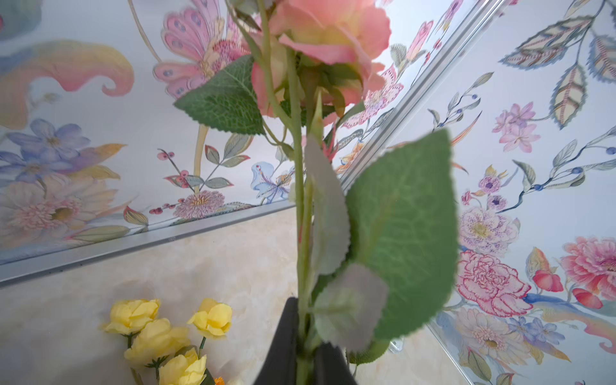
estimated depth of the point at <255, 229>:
47.2 centimetres
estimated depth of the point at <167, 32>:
20.1 centimetres
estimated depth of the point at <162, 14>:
19.0 centimetres
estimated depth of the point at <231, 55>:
24.6 centimetres
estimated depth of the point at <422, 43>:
44.4 centimetres
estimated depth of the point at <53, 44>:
16.7 centimetres
